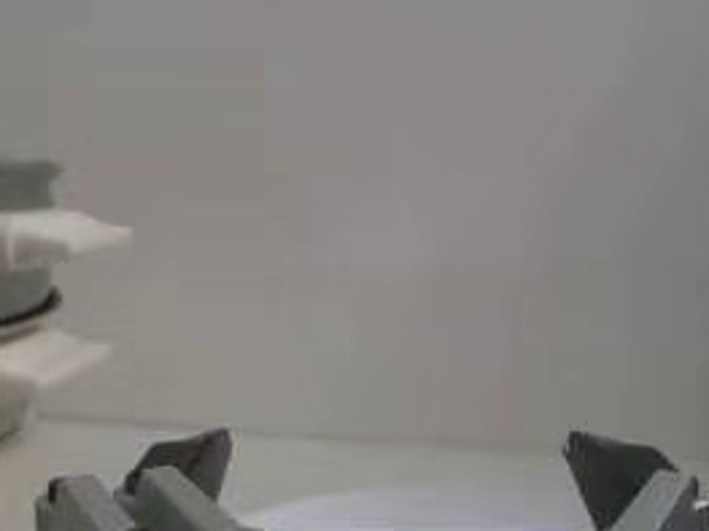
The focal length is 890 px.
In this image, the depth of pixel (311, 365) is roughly 76.2 cm.
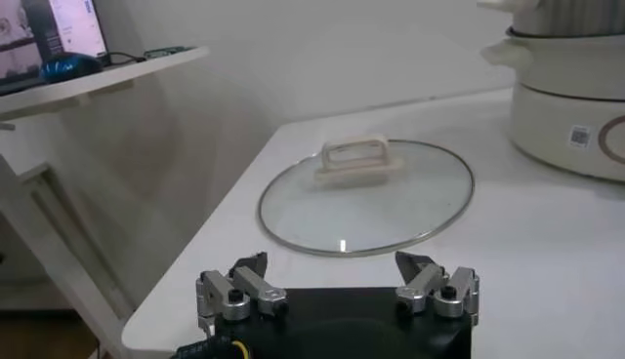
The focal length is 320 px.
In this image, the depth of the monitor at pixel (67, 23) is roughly 69.6 cm.
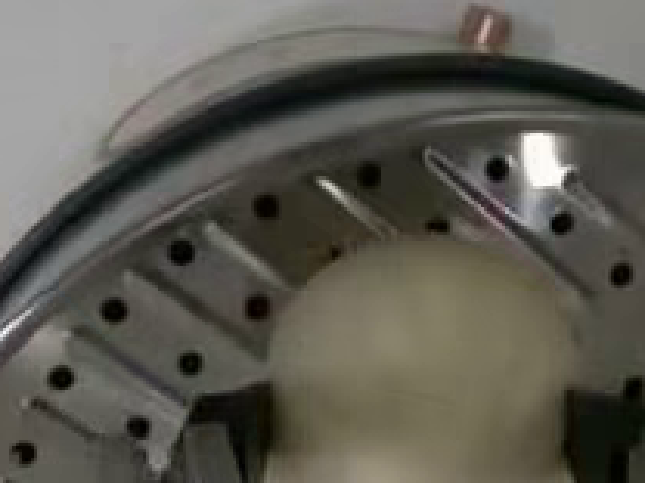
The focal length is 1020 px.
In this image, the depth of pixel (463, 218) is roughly 27.1 cm.
